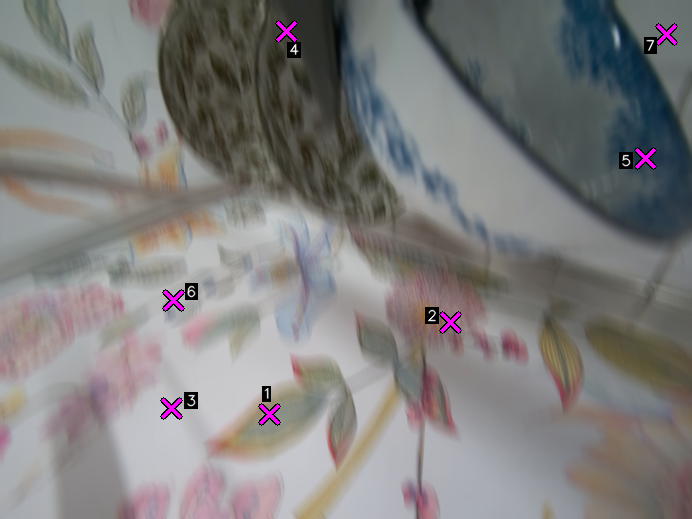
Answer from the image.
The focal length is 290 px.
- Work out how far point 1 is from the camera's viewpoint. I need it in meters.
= 0.208
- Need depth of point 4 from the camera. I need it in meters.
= 0.148
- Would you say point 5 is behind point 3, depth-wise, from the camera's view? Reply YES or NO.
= NO
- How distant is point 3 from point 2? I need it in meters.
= 0.231
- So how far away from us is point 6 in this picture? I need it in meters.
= 0.346
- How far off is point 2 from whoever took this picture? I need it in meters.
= 0.240
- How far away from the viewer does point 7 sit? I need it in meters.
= 0.122
